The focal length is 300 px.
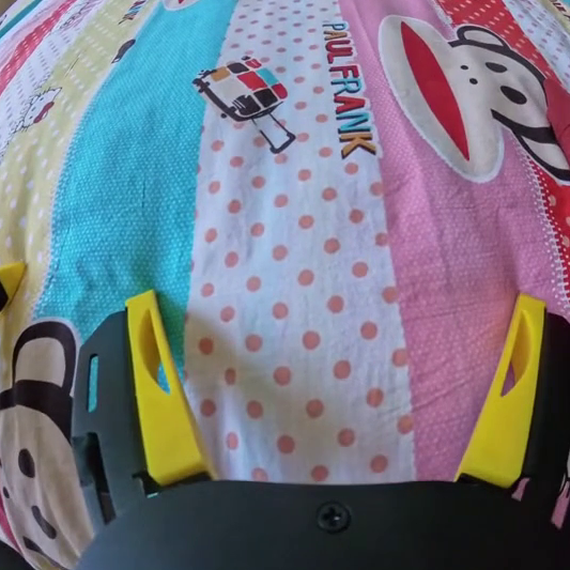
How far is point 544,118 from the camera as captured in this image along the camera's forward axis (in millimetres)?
207

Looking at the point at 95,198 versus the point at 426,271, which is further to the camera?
the point at 95,198

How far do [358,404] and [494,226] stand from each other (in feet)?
0.513

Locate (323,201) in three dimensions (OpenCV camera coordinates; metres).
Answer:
(0.026, -0.058, 0.204)

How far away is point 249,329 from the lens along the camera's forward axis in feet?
0.620

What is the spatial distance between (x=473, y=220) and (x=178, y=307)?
0.709 feet

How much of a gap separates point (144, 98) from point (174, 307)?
23.2cm

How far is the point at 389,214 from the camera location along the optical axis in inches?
7.53

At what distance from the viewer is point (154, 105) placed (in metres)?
0.263

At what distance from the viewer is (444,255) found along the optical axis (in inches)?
6.96

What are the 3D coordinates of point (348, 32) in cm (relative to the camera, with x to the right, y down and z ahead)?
(6.1, -29.1, 26.9)

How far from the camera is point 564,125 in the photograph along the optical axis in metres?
0.186

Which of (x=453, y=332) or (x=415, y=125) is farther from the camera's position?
(x=415, y=125)

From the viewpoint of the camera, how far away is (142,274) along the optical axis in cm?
21.5

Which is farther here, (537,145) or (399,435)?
(537,145)

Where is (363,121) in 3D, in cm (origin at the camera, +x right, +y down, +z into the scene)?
(6.1, -13.6, 22.2)

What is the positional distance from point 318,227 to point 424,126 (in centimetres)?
13.2

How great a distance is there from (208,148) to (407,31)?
0.905 ft

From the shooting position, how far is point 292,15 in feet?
0.970

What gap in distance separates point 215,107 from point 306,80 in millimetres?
90

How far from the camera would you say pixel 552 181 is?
0.617 ft
